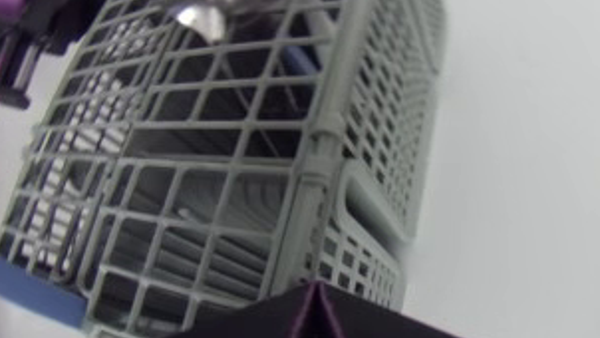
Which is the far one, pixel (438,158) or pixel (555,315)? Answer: Pixel (438,158)
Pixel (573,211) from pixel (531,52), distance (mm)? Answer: 97 mm
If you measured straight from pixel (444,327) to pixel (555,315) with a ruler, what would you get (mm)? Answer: 51 mm
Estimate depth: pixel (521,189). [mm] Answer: 198 mm
